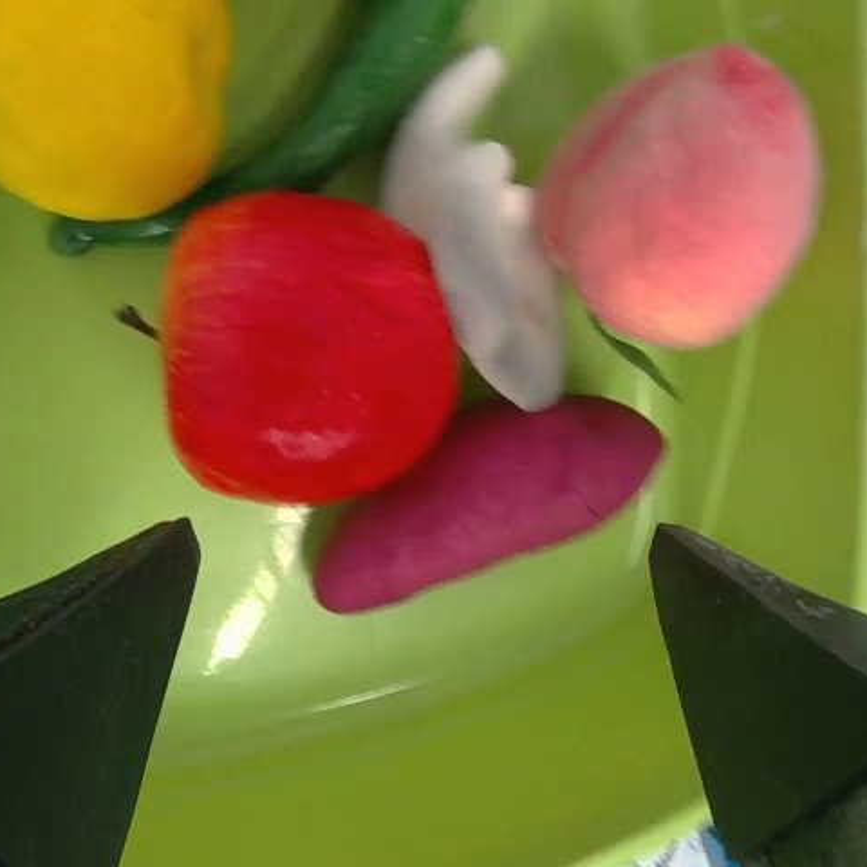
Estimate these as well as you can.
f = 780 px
To put the red fruit at (307, 342) on the opposite side of the pink peach in the camera's view, should it be moved left or right? Answer: Right.
If a text caption were centered exactly between the red fruit at (307, 342) and the pink peach, on which side of the caption would the pink peach be: left or right? Answer: Right.
